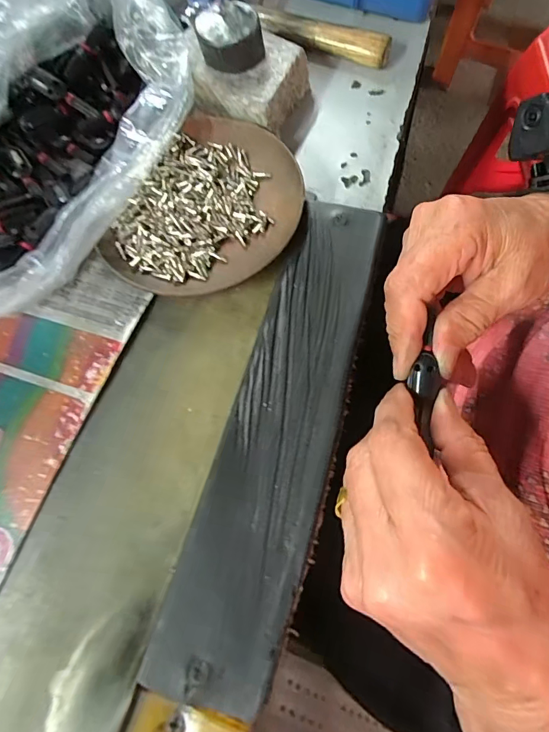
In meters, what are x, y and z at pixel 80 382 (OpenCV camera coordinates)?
(-0.092, 0.002, 0.233)

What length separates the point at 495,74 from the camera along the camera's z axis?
0.89m

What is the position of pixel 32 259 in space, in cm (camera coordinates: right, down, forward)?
(-11.2, -5.6, 21.7)

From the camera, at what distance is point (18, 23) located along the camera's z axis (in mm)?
225

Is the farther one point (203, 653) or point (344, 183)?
point (344, 183)

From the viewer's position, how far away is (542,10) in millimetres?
1011

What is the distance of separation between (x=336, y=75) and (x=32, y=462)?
0.29 m

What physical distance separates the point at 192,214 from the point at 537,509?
23.7cm

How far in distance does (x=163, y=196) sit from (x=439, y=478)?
196mm

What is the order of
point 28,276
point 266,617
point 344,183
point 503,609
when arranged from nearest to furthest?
point 503,609, point 266,617, point 28,276, point 344,183

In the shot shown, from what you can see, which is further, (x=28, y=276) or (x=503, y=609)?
(x=28, y=276)

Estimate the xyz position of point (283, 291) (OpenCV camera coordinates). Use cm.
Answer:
(0.7, -4.3, 21.9)

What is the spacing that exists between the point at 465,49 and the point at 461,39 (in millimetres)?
30

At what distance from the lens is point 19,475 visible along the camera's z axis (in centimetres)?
22.9

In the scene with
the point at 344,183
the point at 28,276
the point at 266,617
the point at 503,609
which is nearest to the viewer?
the point at 503,609

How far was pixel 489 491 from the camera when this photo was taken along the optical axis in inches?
6.51

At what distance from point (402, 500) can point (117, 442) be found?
138 mm

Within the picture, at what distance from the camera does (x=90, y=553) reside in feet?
0.71

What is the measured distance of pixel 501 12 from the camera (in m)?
1.05

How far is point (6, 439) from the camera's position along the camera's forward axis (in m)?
0.23

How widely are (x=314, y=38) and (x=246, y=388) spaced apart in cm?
24.5

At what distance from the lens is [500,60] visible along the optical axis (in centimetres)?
85.7

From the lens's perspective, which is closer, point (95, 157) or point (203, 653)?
point (203, 653)
